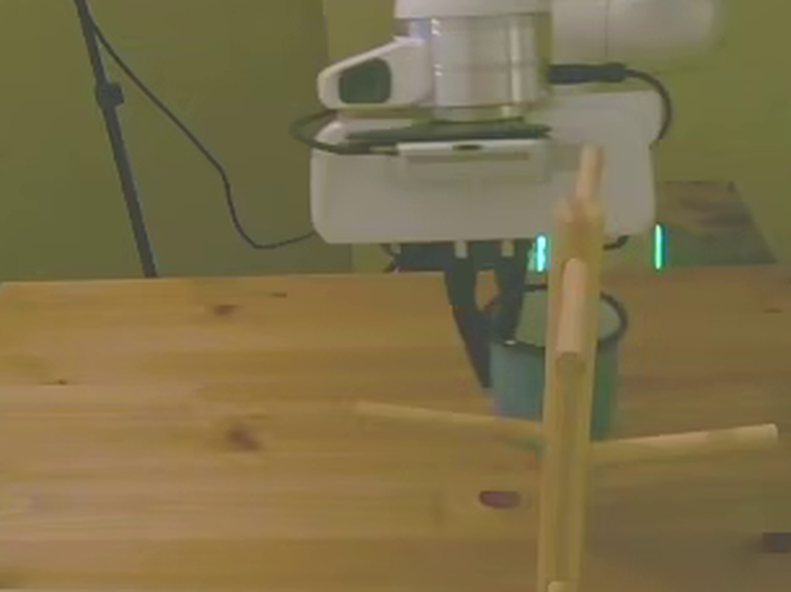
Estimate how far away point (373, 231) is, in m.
0.60
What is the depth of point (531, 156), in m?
0.57
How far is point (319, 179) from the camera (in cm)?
58.5
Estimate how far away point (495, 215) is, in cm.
58.5
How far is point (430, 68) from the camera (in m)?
0.54
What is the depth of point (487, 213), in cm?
58.5
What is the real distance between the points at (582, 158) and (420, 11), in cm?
12.1
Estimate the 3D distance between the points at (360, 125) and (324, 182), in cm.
4.1
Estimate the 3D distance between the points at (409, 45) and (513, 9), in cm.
5.9
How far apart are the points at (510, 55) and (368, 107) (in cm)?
8.3
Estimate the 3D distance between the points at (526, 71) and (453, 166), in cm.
7.0
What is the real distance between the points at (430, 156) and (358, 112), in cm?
4.9
